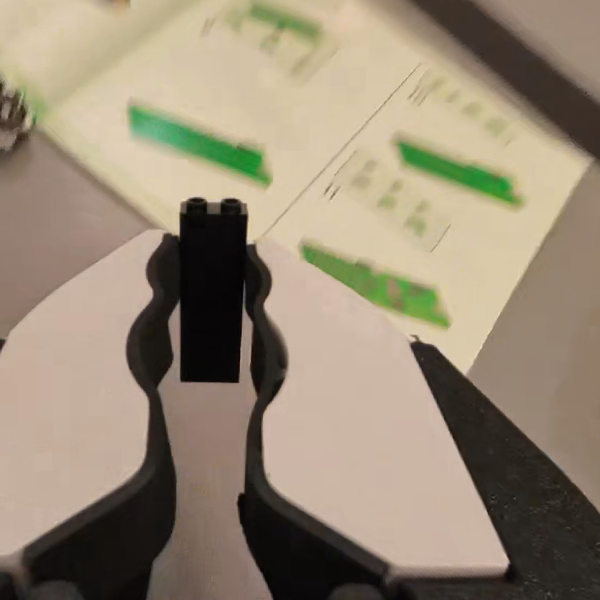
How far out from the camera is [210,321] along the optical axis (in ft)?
0.470

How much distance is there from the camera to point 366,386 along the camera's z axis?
3.49 inches

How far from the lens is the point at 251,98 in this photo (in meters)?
0.262

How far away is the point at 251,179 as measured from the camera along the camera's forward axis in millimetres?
246

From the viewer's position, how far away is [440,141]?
0.291 m

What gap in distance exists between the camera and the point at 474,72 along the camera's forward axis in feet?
1.055

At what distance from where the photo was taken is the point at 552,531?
7.2 centimetres

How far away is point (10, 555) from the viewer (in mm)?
59

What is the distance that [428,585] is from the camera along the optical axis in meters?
0.065
